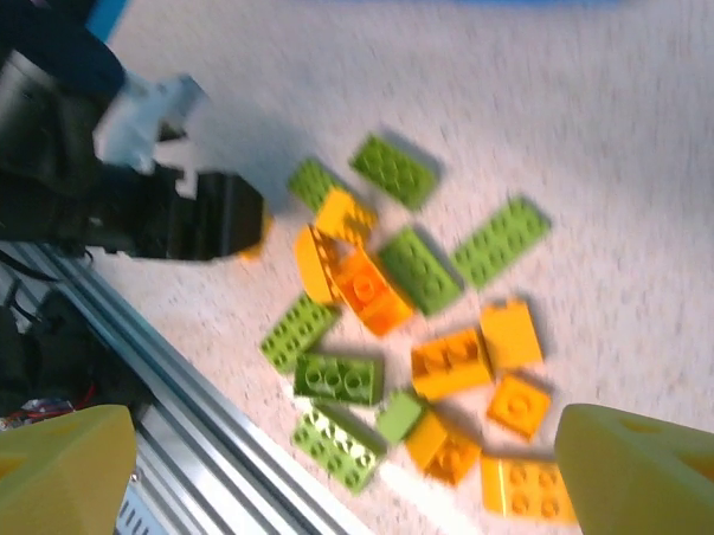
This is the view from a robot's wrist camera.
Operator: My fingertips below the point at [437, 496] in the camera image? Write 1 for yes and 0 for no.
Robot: 0.
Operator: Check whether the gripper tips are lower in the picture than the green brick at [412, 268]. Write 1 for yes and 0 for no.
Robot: 1.
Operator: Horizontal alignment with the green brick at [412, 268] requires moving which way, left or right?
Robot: Right.
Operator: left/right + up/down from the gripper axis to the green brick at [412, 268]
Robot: Right by 5.3 centimetres, then down by 8.5 centimetres.
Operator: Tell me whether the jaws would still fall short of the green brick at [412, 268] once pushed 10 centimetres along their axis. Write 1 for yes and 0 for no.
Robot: 1
